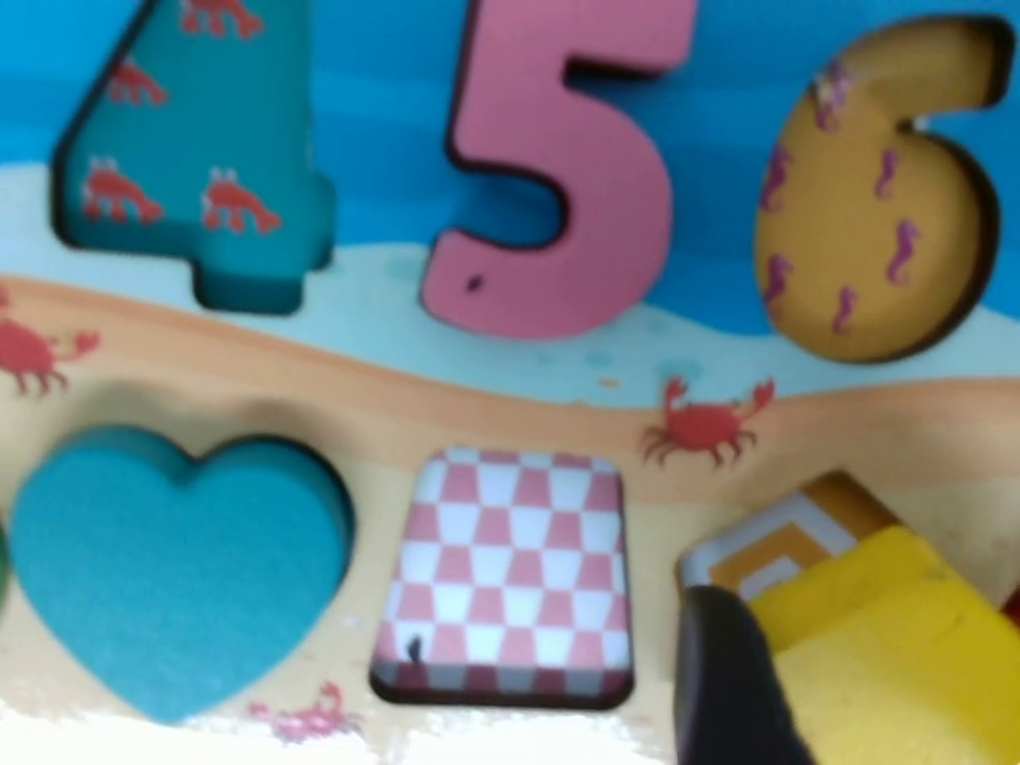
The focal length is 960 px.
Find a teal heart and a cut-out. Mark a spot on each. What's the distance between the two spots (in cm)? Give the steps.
Teal heart: pixel (179, 572), depth ~ 11.1 cm
Cut-out: pixel (507, 609), depth ~ 12.8 cm
Gap across the image ~ 3.9 cm
Depth gap = 12.8 - 11.1 = 1.7 cm
Total distance = sqrt(gap across the image**2 + depth gap**2) = sqrt(3.9**2 + 1.7**2) = 4.3 cm
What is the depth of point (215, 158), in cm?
10.9
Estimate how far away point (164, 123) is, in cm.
10.8
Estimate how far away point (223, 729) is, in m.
0.125
